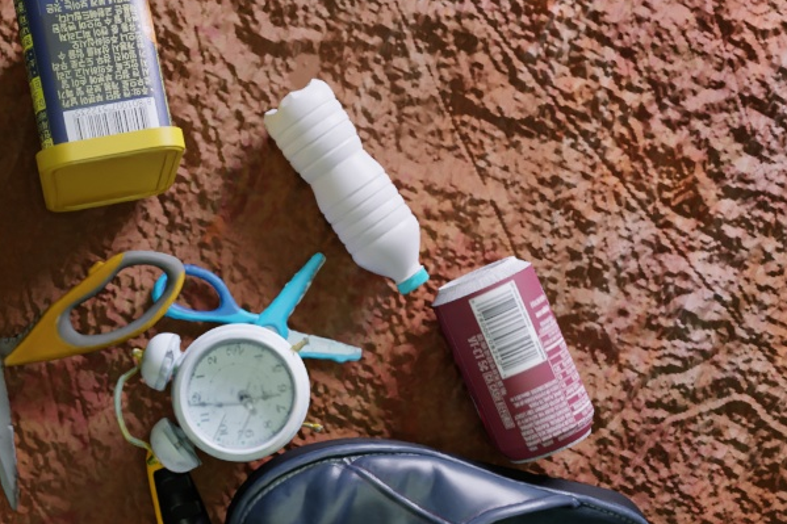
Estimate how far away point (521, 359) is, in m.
0.694
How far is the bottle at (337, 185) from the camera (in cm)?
72.1
